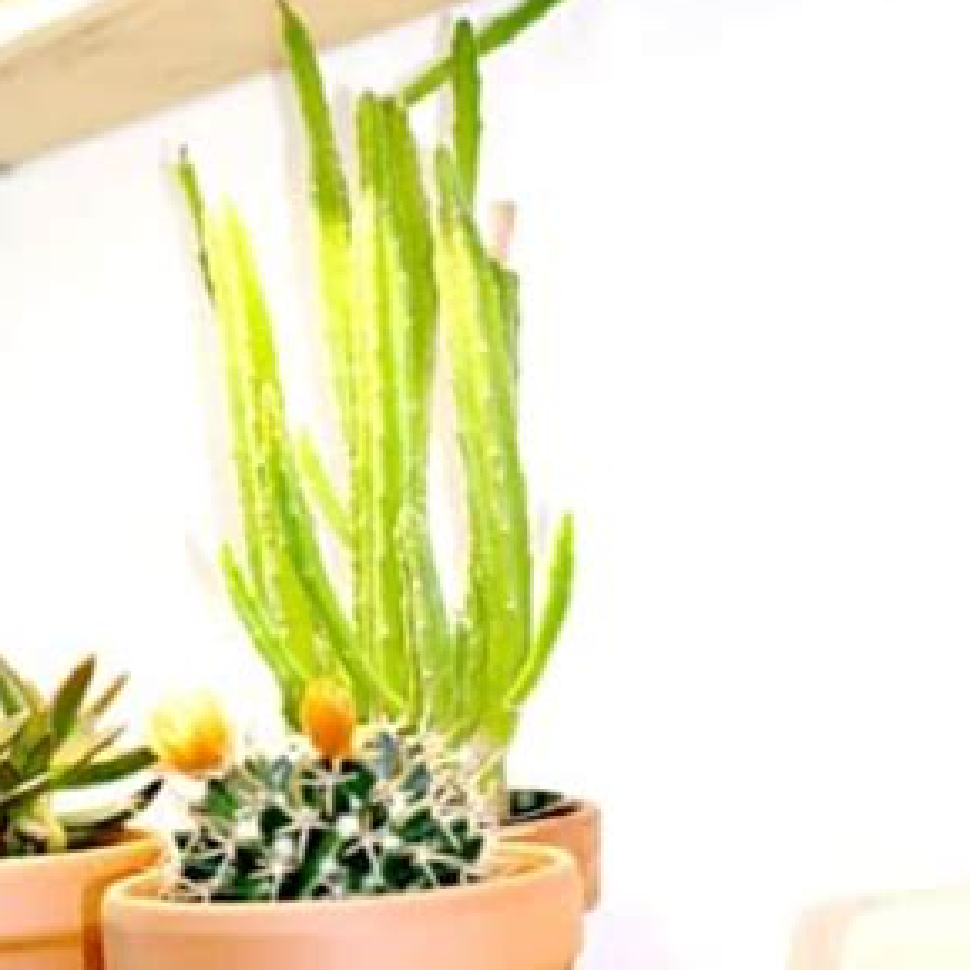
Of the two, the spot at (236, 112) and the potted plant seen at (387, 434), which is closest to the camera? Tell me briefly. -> Should be the potted plant seen at (387, 434).
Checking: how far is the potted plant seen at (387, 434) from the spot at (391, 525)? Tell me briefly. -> Roughly 2.5 centimeters.
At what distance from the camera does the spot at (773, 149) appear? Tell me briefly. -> 97.9 centimeters, roughly.
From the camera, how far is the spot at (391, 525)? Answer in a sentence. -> It's about 93.6 centimeters away.
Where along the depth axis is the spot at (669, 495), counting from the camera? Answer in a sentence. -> It's roughly 100.8 centimeters from the lens.
